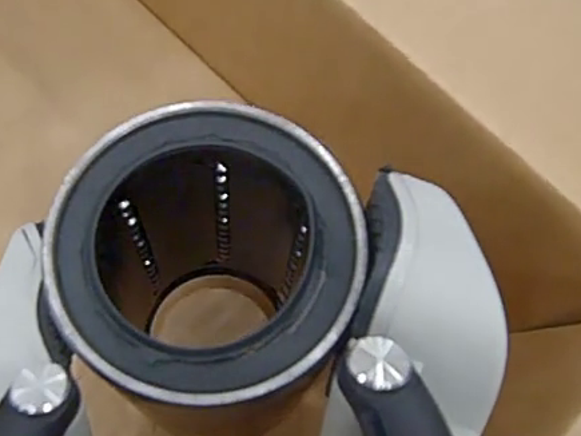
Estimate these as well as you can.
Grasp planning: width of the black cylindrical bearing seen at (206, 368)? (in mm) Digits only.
52
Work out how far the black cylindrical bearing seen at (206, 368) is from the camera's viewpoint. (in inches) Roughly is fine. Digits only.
4
